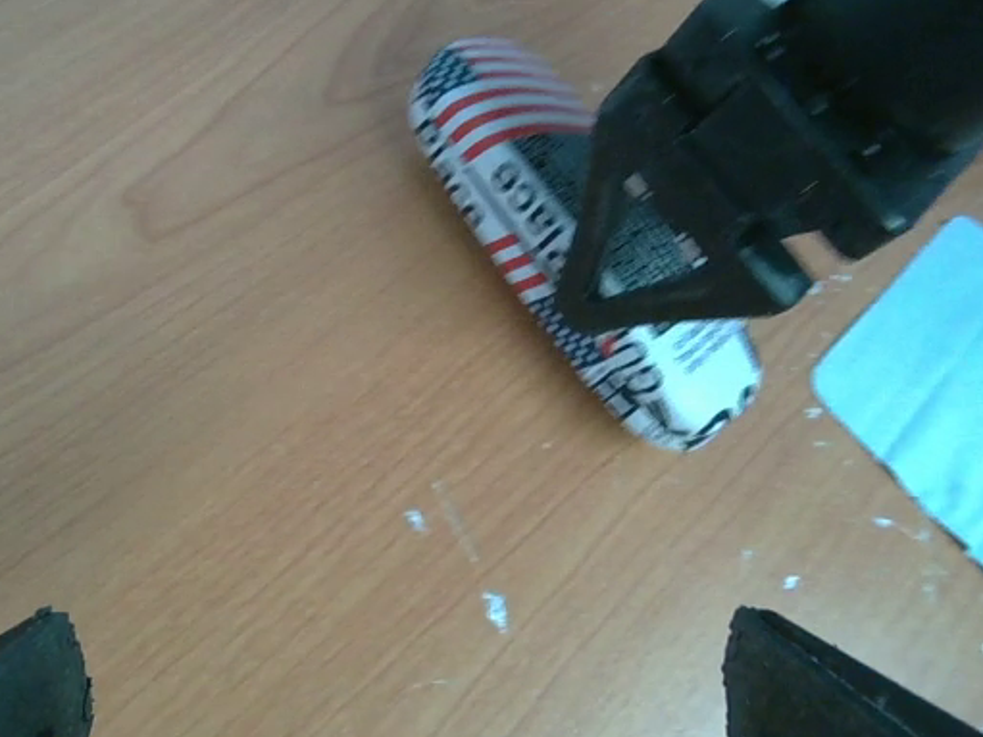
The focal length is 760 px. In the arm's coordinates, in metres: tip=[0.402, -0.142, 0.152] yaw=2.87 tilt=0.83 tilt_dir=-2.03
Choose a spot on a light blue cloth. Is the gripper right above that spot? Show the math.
Light blue cloth: at (918, 380)
Going straight down, the gripper lands at: (305, 671)
Error right in the picture ≈ 0.243 m
Error up in the picture ≈ 0.111 m
Picture right, in the arm's axes = (cos(yaw), sin(yaw)) = (cos(2.87), sin(2.87)) = (-0.963, 0.268)
Picture up, in the arm's axes = (-sin(yaw), cos(yaw)) = (-0.268, -0.963)
Move = error right × picture right + error up × picture up = 0.243 × (-0.963, 0.268) + 0.111 × (-0.268, -0.963) = (-0.264, -0.042) m
New position = tip + move = (0.402, -0.142) + (-0.264, -0.042) = (0.138, -0.184) m
Length of the move = √((-0.264)² + (-0.042)²) = 0.267 m
Lined up (within 0.02 m)? 0.267 ≥ 0.02, so no
